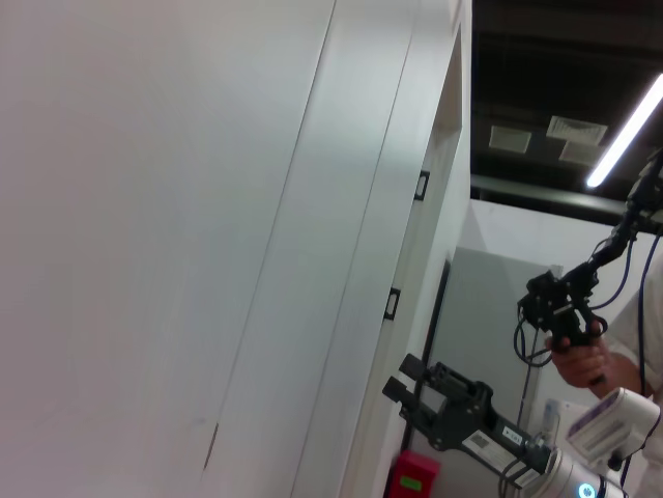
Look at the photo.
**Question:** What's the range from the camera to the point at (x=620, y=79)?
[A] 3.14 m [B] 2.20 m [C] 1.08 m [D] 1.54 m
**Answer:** [A] 3.14 m

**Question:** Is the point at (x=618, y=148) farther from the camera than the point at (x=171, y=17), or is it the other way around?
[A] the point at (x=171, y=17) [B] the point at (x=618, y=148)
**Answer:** [B] the point at (x=618, y=148)

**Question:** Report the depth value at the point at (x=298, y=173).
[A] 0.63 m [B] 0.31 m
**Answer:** [A] 0.63 m

